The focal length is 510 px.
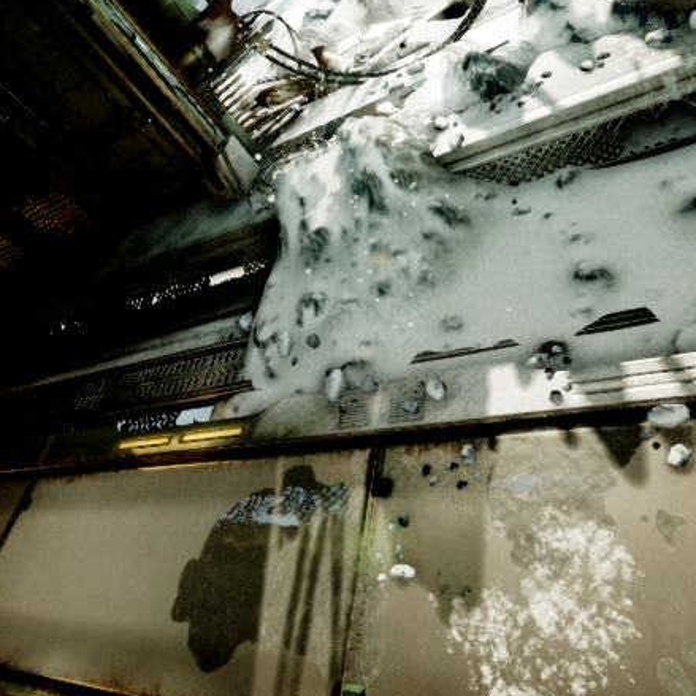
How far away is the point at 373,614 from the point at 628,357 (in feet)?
5.83

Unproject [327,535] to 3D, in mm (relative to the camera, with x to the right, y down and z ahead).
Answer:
(-106, 1028, 2878)

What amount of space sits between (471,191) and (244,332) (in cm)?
221

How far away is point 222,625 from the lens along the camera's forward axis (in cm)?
293

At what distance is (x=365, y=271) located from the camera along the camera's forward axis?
3.60 metres

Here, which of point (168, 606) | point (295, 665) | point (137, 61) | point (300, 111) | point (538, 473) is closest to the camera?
point (538, 473)

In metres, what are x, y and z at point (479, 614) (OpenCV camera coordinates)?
(0.58, 1.15, 2.24)

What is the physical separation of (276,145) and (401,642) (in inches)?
179

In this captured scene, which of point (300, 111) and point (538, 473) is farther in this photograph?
point (300, 111)

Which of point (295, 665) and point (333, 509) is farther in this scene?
point (333, 509)

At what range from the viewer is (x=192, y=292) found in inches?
197

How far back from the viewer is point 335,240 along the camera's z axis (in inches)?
149

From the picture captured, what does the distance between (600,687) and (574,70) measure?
136 inches

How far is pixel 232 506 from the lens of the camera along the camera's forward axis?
3.38m

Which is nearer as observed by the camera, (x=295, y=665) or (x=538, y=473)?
(x=538, y=473)

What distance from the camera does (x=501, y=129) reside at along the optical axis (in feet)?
10.9

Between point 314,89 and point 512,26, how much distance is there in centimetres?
221

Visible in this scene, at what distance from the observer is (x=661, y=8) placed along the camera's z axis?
119 inches

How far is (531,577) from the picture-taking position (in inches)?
86.6

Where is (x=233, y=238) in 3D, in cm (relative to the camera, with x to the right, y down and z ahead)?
(-102, -100, 462)

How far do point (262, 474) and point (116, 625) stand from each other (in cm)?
127

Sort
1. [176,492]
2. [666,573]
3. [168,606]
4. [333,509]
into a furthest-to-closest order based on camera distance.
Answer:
[176,492], [168,606], [333,509], [666,573]

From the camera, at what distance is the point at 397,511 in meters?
2.72
